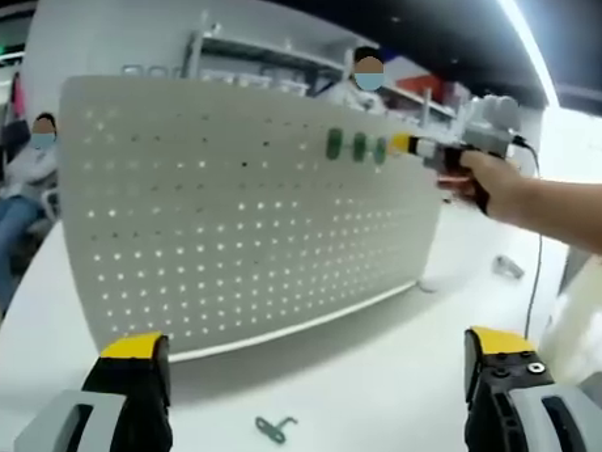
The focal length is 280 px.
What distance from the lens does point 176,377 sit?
317mm

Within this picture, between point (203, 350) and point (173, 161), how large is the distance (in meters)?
0.274

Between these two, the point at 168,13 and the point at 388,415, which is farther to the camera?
the point at 168,13

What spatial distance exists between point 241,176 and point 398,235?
1.171 feet

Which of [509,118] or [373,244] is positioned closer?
[509,118]

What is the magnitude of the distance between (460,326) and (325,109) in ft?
1.622

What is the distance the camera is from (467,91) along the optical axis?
164.65 inches

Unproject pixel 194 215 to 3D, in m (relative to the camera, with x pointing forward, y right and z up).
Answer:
(0.301, -0.122, 0.011)

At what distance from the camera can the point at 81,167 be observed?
211mm

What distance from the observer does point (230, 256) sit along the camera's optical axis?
0.346 meters

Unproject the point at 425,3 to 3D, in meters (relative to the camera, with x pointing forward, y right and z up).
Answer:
(2.052, 1.335, 2.383)

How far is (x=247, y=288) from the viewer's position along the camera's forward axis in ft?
1.239

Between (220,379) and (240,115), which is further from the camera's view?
(220,379)

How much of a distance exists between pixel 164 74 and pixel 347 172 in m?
2.564

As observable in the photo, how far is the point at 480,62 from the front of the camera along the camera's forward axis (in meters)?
2.994

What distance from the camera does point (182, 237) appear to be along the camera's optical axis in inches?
11.86

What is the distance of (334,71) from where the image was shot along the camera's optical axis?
8.701 feet
